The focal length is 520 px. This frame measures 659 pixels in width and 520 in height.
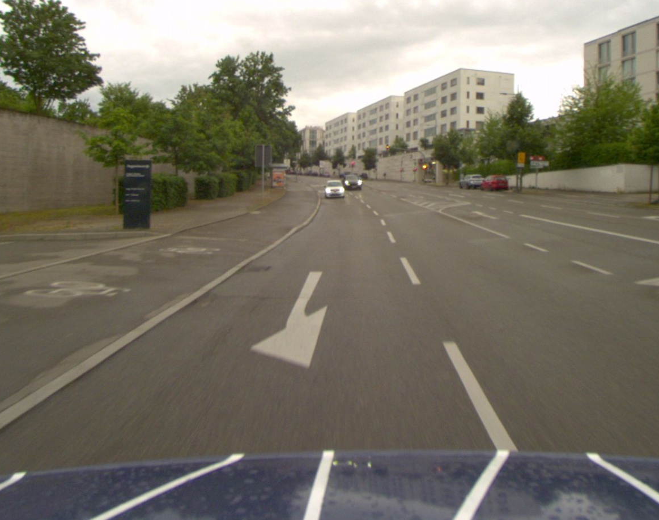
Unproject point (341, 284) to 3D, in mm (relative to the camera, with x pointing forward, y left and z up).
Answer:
(8995, -202, -380)

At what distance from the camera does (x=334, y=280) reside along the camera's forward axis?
930 centimetres

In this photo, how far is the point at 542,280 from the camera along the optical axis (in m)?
9.05

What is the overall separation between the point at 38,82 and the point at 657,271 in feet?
90.0

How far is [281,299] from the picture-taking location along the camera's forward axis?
787 cm

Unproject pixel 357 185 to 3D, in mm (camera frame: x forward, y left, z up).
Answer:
(59756, -3210, 8923)

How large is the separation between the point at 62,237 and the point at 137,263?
5.00 m

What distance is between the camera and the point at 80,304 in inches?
289

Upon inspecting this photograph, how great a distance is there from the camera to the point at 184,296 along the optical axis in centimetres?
797

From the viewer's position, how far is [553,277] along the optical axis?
910 cm

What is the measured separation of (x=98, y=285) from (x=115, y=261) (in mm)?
2412

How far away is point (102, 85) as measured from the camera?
2780 cm

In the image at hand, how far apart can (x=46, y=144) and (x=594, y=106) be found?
43.7m

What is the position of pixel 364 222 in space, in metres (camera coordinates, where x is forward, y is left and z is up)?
(22.24, -1.48, 1.69)

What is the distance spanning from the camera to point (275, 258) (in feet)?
40.3

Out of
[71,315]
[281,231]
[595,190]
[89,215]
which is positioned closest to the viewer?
[71,315]

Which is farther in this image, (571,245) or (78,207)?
(78,207)

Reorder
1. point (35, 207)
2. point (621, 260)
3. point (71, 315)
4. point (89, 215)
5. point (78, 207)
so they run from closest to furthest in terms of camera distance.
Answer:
1. point (71, 315)
2. point (621, 260)
3. point (89, 215)
4. point (35, 207)
5. point (78, 207)

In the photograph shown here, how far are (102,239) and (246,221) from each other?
7689 mm

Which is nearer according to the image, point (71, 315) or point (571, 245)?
point (71, 315)

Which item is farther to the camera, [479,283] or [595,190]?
[595,190]

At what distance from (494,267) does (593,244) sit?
4708 mm

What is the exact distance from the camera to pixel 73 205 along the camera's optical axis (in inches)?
1054
